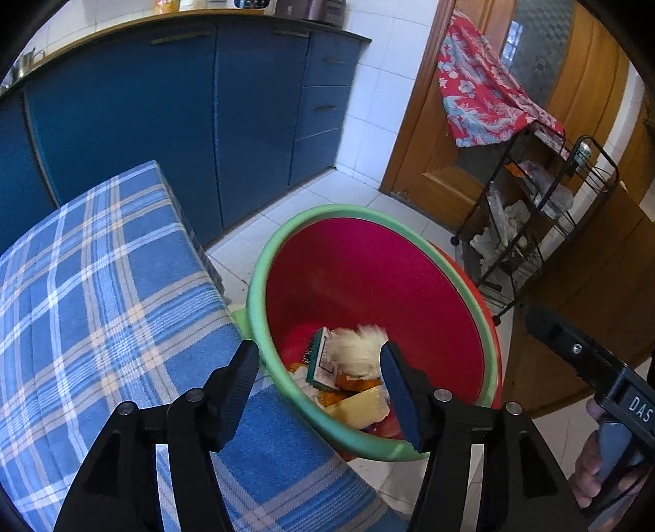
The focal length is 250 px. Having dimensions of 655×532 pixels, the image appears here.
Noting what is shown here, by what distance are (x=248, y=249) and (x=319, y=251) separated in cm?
68.8

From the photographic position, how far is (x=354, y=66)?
85.2 cm

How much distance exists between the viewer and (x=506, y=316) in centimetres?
90.2

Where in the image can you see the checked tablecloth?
(102, 287)

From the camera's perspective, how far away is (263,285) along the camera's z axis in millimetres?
177

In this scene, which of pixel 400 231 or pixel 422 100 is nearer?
pixel 400 231

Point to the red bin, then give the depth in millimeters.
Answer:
(409, 287), 316 millimeters

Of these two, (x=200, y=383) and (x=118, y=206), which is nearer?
(x=200, y=383)

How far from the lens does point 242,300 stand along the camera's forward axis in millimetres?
776

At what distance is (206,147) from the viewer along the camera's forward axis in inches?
23.26

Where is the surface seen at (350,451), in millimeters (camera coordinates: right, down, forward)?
(17, 103, 125)

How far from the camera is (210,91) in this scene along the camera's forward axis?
470 millimetres

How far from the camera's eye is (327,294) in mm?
353

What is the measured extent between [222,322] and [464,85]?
3.627 feet

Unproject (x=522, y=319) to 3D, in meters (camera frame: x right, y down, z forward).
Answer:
(0.861, 0.173, 0.822)

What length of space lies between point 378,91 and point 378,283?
1.078 meters

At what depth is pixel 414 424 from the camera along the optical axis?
0.224 ft

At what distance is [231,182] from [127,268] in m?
0.702

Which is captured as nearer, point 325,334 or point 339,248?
point 339,248
